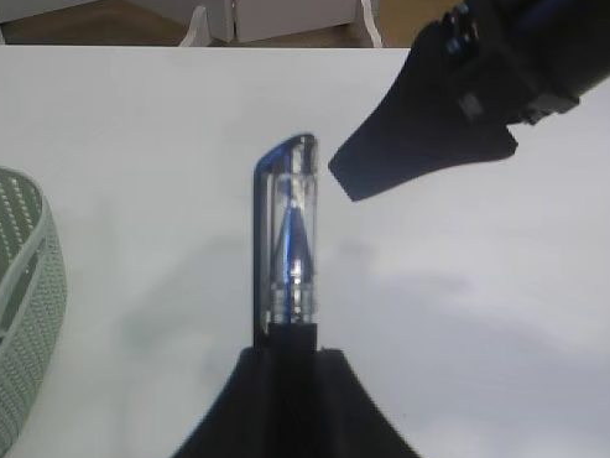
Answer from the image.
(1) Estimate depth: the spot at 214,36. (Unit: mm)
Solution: It's about 1633 mm away.
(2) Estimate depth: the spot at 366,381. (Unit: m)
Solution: It's roughly 0.35 m from the lens.
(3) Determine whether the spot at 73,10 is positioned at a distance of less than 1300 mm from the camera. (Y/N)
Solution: N.
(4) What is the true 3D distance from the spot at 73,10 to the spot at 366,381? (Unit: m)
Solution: The distance is about 1.68 m.
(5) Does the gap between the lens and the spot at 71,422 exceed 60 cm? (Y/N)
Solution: N.
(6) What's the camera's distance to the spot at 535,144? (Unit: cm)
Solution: Its depth is about 48 cm.
